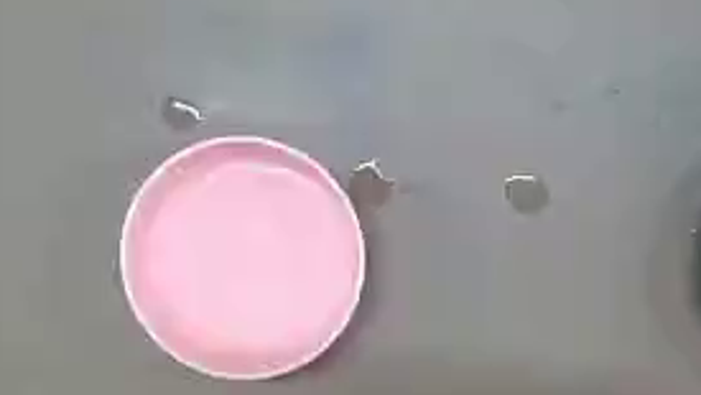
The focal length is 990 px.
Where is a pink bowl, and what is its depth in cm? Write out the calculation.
Pixel: (243, 243)
Edge pixels: (121, 258), (363, 258)
Span in pixels = 363 - 121 = 242 px
Real span ≈ 13.3 cm
Distance from the camera = focal length × real span / span in pixels = 990 × 13.3 / 242 = 54.4 cm
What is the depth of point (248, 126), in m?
0.585
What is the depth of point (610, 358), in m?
0.605
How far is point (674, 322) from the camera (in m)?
0.602
